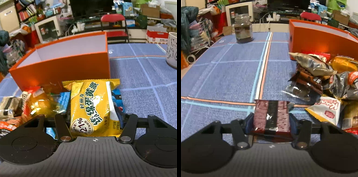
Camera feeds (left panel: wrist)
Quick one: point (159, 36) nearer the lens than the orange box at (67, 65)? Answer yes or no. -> no
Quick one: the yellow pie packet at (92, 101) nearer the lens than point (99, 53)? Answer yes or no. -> yes
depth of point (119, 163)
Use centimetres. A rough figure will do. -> 4cm
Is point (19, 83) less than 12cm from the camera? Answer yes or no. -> no
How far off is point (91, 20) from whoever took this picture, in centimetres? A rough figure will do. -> 132cm
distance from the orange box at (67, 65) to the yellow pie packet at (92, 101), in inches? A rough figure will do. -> 4in
